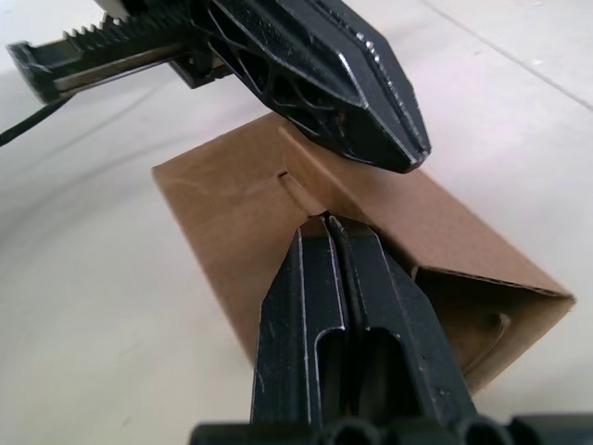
Which is farther out, the point at x=449, y=26 or the point at x=156, y=21? the point at x=449, y=26
is the camera less than 9 centimetres away from the point at x=342, y=310 yes
Judging by depth only, is the point at x=346, y=260 nearer to the viewer than the point at x=574, y=118? yes
Estimate the distance between the camera and the point at x=474, y=60. A rough figure will do. Say it as you would aloud. twenty-five centimetres
The point at x=176, y=206 is how far from the camera? A rough figure will do. Say it as you would aloud. twelve centimetres
Judging from the image, how far is the point at x=156, y=21 from the point at x=474, y=60? A rough figure will do. Say it as you would aloud. twenty-three centimetres
What's the 3D distance the point at x=449, y=26 to the point at x=342, y=310? A rough figure will do. Say it as you would aloud. twenty-nine centimetres
